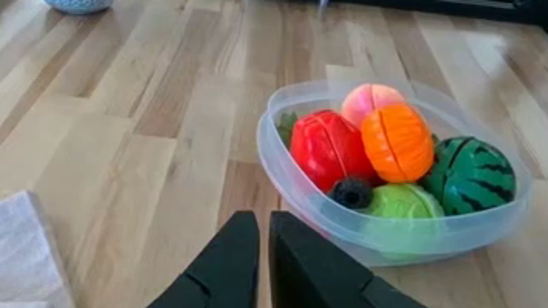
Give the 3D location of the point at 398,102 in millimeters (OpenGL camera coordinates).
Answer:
(86, 36, -362)

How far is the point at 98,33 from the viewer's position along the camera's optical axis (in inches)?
22.02

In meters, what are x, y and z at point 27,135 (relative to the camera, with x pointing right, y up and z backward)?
(-0.202, 0.015, -0.390)

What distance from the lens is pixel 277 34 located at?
61.8cm

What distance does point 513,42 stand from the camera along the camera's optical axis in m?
0.695

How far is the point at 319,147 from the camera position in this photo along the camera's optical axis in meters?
0.345

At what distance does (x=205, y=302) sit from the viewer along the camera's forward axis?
65 millimetres

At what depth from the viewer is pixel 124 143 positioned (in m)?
0.402

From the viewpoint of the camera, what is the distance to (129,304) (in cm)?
27.9

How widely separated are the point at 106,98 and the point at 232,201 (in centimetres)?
17.7

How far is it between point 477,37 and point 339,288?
2.287 ft

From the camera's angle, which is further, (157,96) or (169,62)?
(169,62)

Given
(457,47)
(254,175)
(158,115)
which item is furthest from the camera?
(457,47)

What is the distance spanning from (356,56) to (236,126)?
218mm

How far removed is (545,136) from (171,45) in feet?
1.283

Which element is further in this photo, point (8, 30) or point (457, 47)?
point (457, 47)

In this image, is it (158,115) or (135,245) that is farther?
(158,115)

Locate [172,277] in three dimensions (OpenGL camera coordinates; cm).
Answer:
(-6.2, -7.5, -30.0)

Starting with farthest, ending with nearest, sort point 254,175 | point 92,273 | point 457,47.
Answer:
point 457,47
point 254,175
point 92,273

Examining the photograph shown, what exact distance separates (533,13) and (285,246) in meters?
0.789

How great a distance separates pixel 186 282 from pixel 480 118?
1.623ft

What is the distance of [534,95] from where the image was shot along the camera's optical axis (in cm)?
57.3

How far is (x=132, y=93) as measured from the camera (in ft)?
1.521
